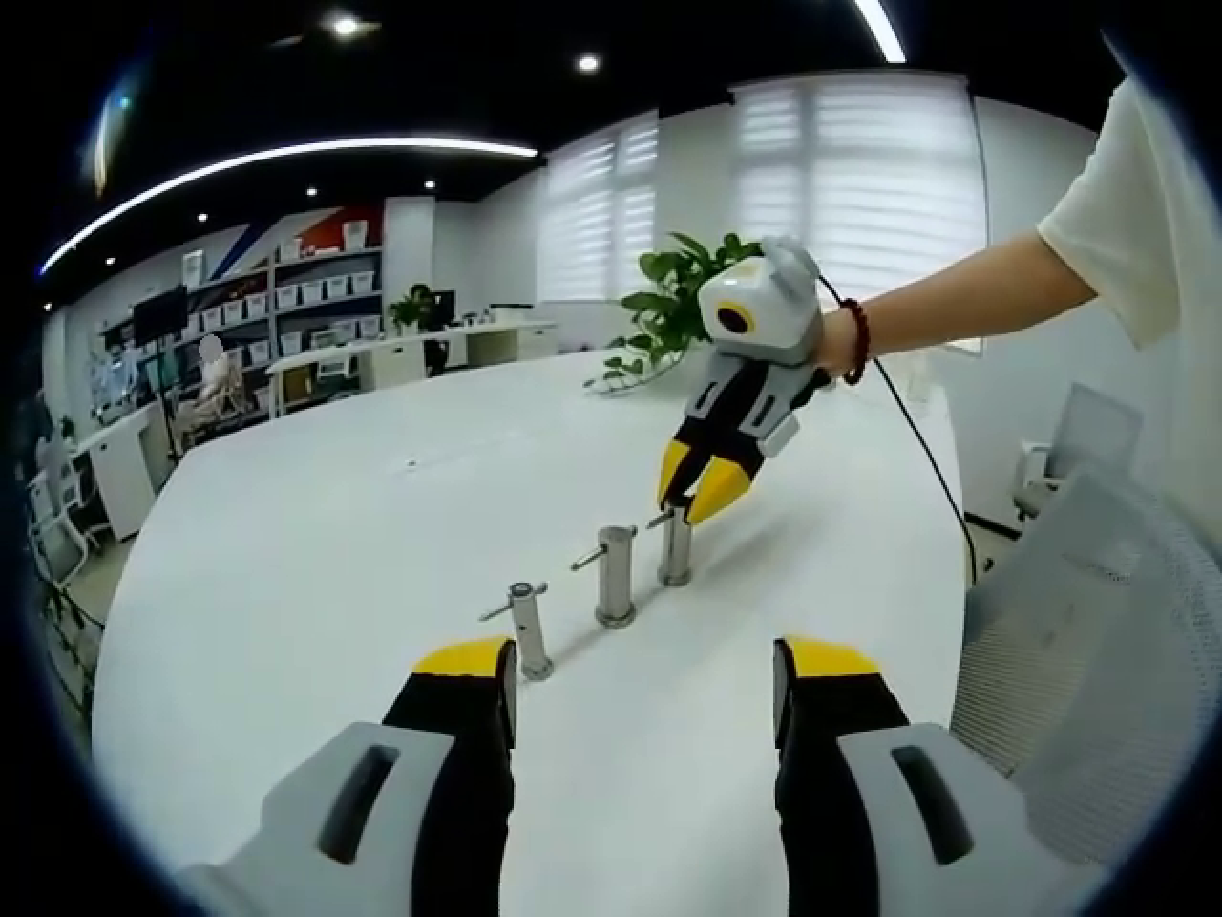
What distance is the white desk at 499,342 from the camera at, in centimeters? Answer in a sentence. The estimated depth of the white desk at 499,342 from the camera is 329.4 cm.
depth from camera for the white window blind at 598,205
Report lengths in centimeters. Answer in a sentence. Seen from the camera, the white window blind at 598,205 lies at a depth of 314.0 cm.
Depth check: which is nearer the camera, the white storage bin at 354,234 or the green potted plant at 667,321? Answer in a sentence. In this photo, of the white storage bin at 354,234 and the green potted plant at 667,321, the one closer to the camera is the green potted plant.
